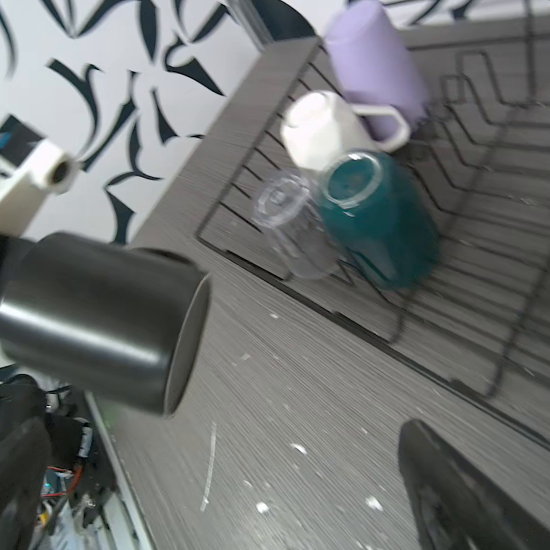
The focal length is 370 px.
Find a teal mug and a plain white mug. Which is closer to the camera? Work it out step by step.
Teal mug: pixel (378, 221), depth ≈ 27.7 cm
Plain white mug: pixel (323, 130), depth ≈ 35.0 cm
Depths: 27.7 < 35.0
Closer to the camera: teal mug
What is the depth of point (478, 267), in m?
0.329
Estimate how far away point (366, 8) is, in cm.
35.8
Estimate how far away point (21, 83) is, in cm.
61.3
